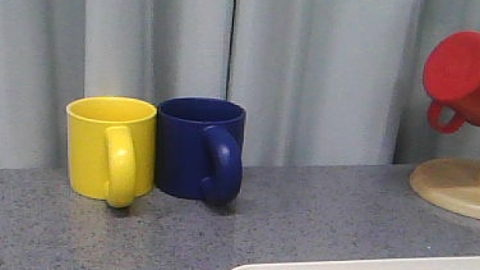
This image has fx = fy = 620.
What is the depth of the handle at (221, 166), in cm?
59.5
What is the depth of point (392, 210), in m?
0.628
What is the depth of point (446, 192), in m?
0.645
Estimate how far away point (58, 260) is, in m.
0.508
